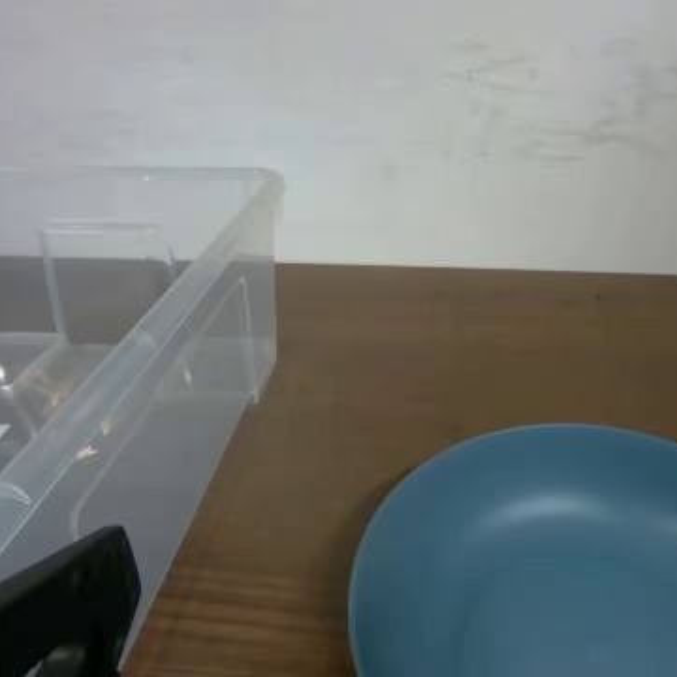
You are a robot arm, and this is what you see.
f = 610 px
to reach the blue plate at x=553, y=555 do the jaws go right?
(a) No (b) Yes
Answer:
(b) Yes
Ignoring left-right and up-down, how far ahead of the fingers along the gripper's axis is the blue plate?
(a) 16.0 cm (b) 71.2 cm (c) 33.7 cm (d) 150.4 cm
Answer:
(a) 16.0 cm
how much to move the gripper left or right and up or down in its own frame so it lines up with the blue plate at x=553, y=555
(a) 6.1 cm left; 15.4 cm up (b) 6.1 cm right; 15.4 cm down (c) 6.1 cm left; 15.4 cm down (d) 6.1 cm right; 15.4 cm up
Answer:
(b) 6.1 cm right; 15.4 cm down
